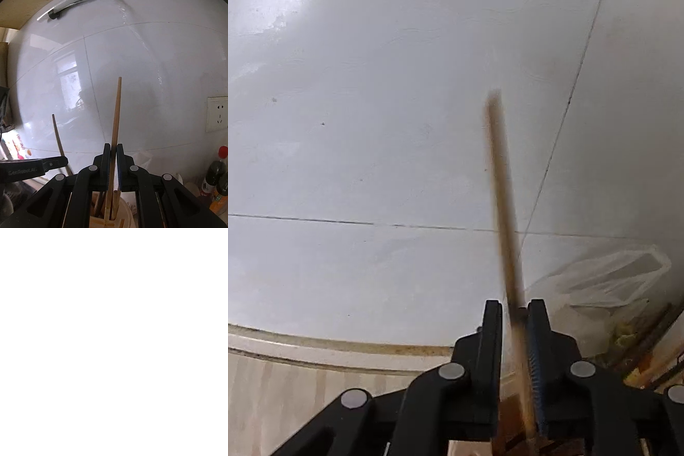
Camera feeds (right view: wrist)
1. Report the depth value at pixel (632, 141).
Roughly 19.2 cm
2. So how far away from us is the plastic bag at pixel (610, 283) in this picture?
Roughly 27.9 cm
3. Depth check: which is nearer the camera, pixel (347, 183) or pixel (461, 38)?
Pixel (461, 38)
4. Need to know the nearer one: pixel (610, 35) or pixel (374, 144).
Pixel (610, 35)
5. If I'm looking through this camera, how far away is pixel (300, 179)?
Roughly 20.4 cm
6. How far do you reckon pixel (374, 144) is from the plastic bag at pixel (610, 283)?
Roughly 24.5 cm
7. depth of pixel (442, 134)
Roughly 19.0 cm
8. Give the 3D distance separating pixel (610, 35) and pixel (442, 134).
Roughly 12.1 cm
